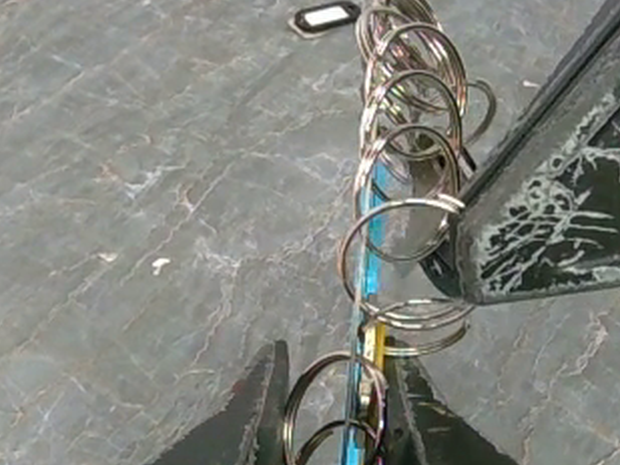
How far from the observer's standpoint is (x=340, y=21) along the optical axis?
52.9 cm

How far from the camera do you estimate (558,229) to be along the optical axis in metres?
0.107

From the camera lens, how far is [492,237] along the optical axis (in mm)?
108

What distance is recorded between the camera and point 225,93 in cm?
47.5

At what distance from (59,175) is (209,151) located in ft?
0.263

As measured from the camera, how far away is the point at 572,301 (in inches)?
15.19

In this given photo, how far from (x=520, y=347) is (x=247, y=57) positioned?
9.96 inches

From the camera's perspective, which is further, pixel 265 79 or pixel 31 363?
pixel 265 79

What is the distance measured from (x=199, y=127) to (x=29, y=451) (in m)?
0.207

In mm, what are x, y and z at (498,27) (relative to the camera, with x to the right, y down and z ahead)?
(131, -142, 543)

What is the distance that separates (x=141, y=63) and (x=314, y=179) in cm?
13.9

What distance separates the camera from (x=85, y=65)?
48.3 cm

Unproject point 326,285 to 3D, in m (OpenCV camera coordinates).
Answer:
(0.008, 0.026, 0.383)

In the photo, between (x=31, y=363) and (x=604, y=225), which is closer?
(x=604, y=225)

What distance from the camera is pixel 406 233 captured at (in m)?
0.134

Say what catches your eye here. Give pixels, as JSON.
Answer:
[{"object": "yellow key", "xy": [378, 343]}]

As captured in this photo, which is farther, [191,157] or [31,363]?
[191,157]

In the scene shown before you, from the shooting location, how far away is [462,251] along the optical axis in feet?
0.370
